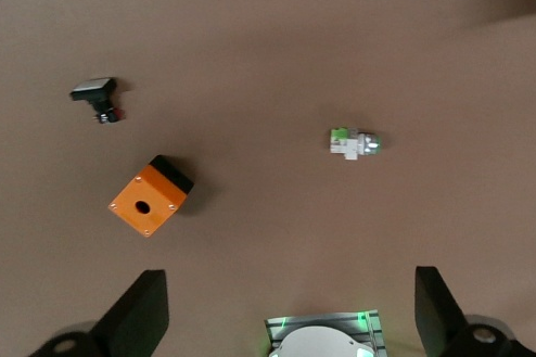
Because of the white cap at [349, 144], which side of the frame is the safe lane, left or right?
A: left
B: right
A
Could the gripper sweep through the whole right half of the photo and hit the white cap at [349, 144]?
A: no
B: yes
B
